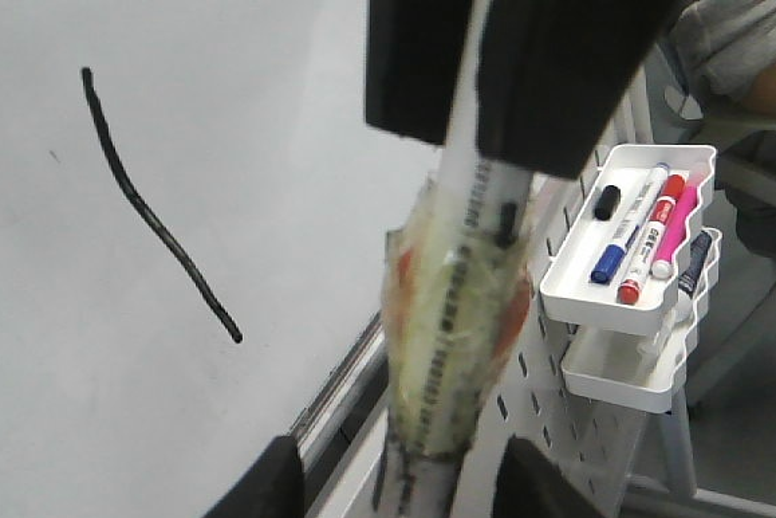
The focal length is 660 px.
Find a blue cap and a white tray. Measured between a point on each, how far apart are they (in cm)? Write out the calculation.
Blue cap: at (606, 267), depth: about 49.5 cm
White tray: at (576, 301), depth: about 47.7 cm
Gap across the image: about 3.7 cm
Depth gap = 49.5 - 47.7 = 1.8 cm
Distance = sqrt(gap across the image^2 + depth gap^2) = sqrt(3.7^2 + 1.8^2) = 4.1 cm
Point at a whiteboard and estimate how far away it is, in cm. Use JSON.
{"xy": [121, 412], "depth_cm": 20.1}
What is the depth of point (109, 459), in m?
0.20
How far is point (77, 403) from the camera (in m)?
0.19
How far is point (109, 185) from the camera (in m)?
0.19
